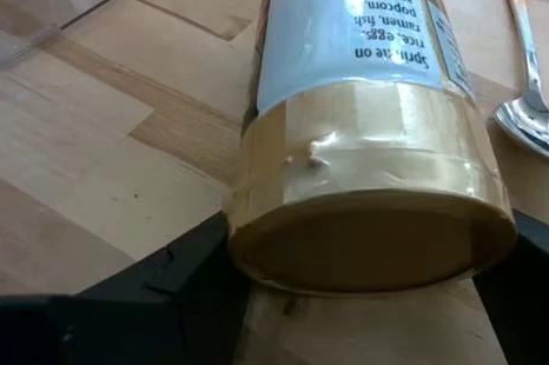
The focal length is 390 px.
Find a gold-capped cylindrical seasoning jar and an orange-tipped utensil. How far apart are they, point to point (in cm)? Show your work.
Gold-capped cylindrical seasoning jar: pixel (368, 206), depth ≈ 6.5 cm
Orange-tipped utensil: pixel (535, 125), depth ≈ 14.0 cm
Gap across the image ≈ 7.1 cm
Depth gap = 14.0 − 6.5 = 7.5 cm
Straight-line distance = √(gap across the image² + depth gap²) = √(7.1² + 7.5²) = 10.3 cm
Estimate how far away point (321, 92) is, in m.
0.075
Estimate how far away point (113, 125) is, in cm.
12.9
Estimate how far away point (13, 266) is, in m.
0.100
